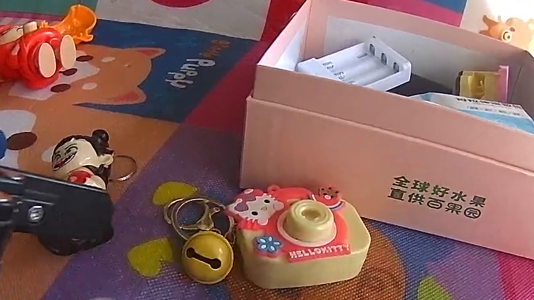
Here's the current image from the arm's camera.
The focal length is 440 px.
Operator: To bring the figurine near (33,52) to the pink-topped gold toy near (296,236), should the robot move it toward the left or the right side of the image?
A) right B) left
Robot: A) right
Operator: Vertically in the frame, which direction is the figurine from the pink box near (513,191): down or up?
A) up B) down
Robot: A) up
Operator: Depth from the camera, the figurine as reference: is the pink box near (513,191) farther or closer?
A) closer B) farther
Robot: A) closer
